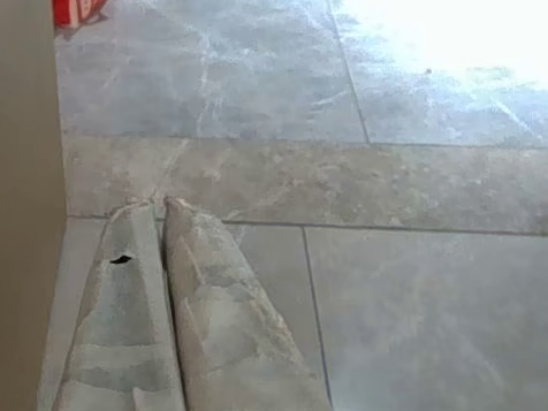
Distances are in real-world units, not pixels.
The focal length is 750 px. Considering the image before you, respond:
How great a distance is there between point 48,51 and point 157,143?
1.409ft

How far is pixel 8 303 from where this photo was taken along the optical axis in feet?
2.460

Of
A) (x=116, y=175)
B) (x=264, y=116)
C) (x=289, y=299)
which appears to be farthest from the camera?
(x=264, y=116)

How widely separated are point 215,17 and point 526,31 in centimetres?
71.5

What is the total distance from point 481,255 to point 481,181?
20.3 centimetres

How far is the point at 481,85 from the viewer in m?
1.732

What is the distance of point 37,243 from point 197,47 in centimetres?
91.3

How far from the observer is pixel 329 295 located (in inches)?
46.82

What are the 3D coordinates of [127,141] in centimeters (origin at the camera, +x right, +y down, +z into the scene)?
(-28.3, -12.5, 143.7)

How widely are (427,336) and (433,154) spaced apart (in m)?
0.463

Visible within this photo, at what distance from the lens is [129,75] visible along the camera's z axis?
1.627 metres

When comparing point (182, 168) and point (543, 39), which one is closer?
point (182, 168)

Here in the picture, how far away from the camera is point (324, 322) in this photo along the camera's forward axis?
1145 mm

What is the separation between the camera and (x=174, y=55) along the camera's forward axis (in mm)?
1708

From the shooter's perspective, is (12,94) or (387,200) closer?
(12,94)

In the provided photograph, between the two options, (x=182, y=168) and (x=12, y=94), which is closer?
(x=12, y=94)

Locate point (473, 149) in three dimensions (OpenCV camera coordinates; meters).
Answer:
(0.358, -0.102, 1.544)

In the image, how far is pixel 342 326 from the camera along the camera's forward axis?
1146 mm

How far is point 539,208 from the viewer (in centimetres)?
142.5

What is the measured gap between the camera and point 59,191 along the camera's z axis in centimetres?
114.0

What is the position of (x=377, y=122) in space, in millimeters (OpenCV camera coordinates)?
(190, -160, 1580)

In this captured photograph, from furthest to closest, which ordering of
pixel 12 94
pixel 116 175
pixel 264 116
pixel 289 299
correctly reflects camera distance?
1. pixel 264 116
2. pixel 116 175
3. pixel 289 299
4. pixel 12 94

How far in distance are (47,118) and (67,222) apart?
0.866 ft
